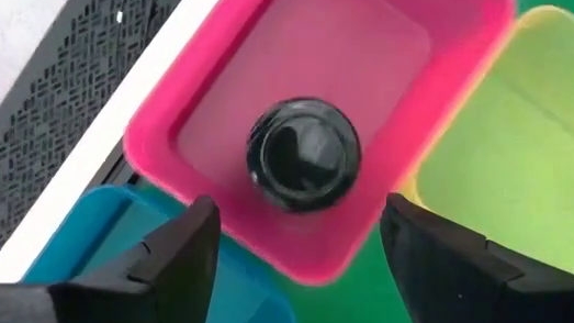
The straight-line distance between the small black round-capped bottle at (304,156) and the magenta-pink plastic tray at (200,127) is 4.7 inches.
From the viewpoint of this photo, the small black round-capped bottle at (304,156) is 5.3 inches away.
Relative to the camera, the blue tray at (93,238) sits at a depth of 8.6 inches.
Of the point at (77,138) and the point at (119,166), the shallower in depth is the point at (119,166).
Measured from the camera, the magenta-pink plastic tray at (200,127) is 9.1 inches away.
